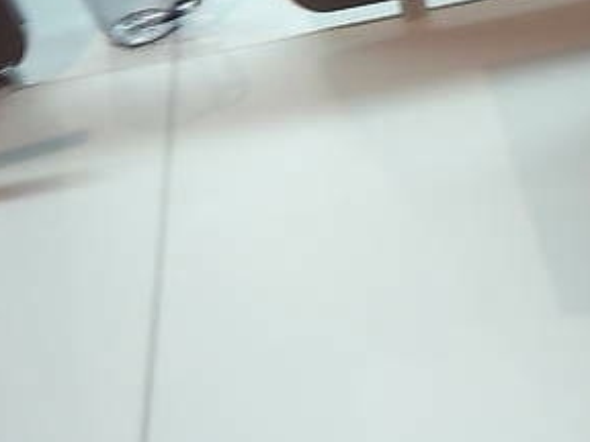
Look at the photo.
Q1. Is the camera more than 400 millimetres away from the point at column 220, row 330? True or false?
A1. true

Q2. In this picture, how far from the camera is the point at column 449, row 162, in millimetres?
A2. 623 millimetres

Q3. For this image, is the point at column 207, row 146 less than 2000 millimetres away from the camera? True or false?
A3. true

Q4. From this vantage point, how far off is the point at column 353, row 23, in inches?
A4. 30.9 inches

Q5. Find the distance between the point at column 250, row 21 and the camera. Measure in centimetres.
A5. 82.7 centimetres

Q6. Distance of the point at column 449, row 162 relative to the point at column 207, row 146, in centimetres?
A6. 18.6 centimetres

